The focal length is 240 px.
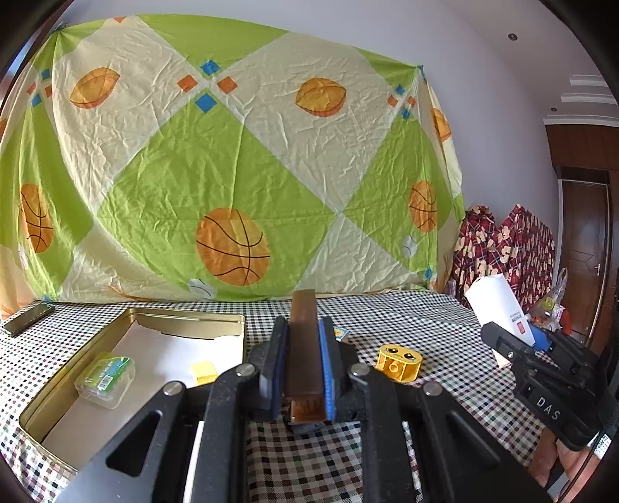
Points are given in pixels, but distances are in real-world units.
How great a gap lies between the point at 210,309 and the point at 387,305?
1.335 ft

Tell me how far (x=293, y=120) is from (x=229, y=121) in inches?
5.56

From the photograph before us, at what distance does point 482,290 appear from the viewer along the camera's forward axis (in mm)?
155

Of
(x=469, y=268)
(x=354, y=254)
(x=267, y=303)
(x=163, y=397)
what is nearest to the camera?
(x=163, y=397)

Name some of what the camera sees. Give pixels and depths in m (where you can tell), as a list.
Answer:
- basketball sheet [231, 174]: 0.434 m
- checkered counter [433, 329]: 0.421 m
- yellow block [203, 372]: 0.216 m
- dark phone [27, 317]
- open gold tin [46, 391]
- green label [105, 373]

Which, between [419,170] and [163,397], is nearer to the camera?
[163,397]

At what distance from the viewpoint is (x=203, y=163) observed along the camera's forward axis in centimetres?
40.7

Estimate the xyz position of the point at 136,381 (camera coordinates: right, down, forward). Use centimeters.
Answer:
(-19.6, 13.8, 20.2)

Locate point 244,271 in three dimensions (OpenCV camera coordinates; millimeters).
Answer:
(-121, 15, 482)

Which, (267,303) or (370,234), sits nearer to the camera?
(267,303)

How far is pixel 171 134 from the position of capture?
0.37m

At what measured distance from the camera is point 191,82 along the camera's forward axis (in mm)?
352

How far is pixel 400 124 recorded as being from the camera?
56.7 centimetres

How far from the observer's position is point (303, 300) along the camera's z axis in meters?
0.15

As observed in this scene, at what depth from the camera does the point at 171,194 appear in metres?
0.40

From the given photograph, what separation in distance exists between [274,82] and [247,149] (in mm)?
190

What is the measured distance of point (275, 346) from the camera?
9.4 centimetres

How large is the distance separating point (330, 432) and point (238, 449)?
0.610 ft
